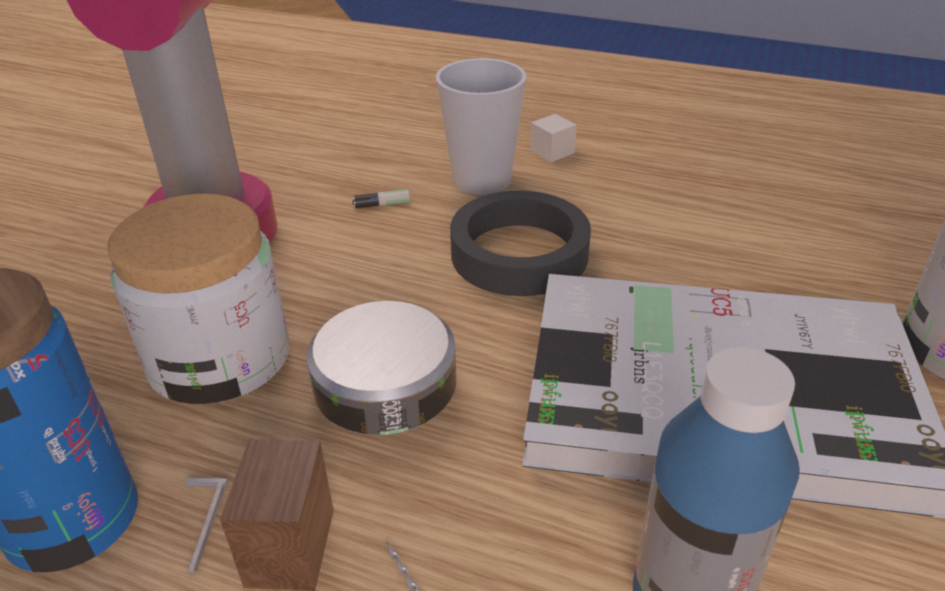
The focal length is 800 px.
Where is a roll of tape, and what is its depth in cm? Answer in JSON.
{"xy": [518, 213], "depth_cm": 60.6}
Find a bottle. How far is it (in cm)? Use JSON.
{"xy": [721, 480], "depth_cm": 28.6}
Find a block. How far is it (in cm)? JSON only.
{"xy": [279, 514], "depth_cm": 34.1}
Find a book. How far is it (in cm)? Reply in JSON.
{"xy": [661, 357], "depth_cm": 46.2}
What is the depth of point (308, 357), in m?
0.45
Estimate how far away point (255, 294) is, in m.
0.44
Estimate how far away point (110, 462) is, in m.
0.37
